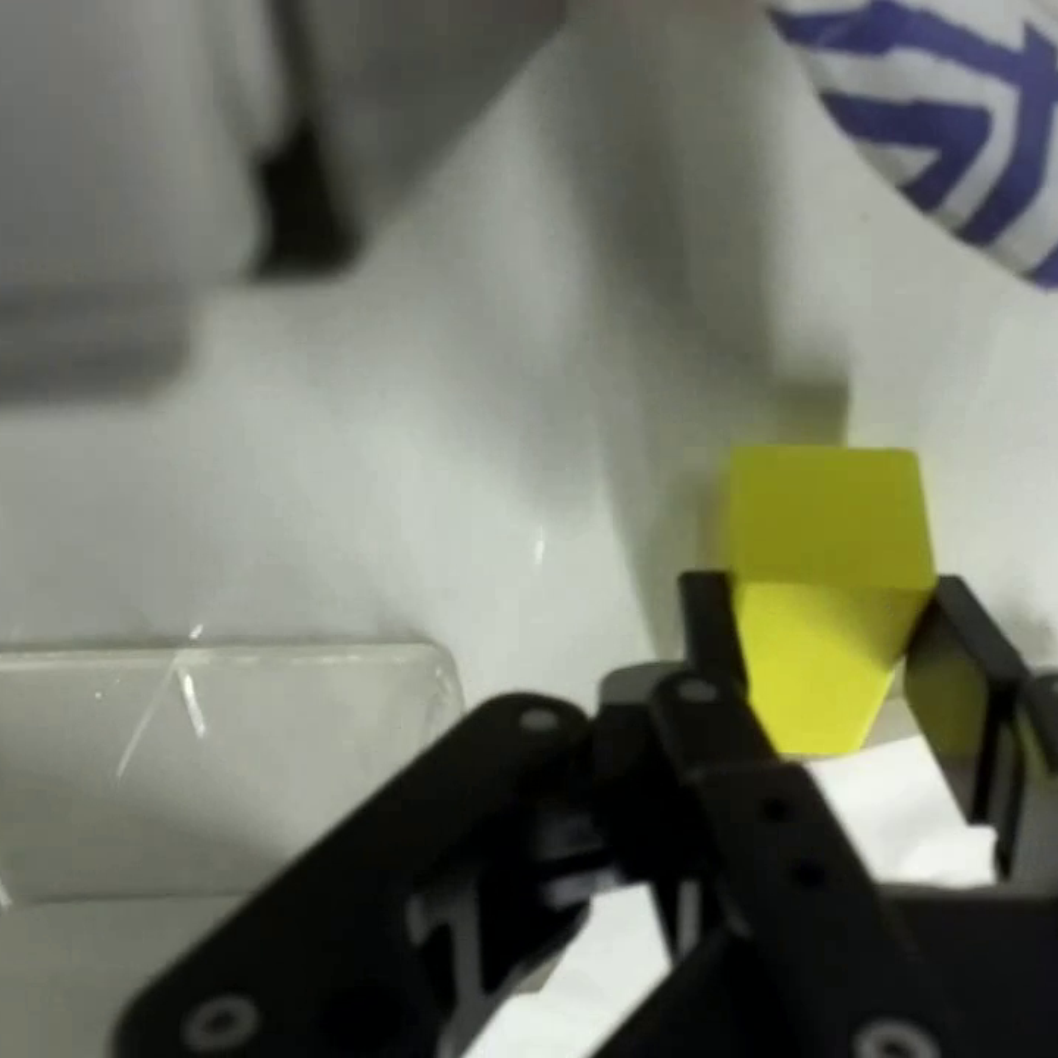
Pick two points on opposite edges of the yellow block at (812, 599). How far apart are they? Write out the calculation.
True span ≈ 2.8 cm
Edge pixels: (733, 602), (929, 595)
Span in pixels = √((929 − 733)² + (602 − 595)²) = 196 px
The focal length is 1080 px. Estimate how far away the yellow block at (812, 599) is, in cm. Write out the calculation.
Depth = focal length × true span / span in pixels = 1080 × 2.8 / 196 = 15.4 cm
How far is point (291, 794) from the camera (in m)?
0.23
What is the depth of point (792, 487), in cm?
16.3
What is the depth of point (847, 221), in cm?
16.0
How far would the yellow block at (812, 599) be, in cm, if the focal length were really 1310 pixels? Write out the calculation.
Depth = focal length × true span / span in pixels = 1310 × 2.8 / 196 = 18.7 cm
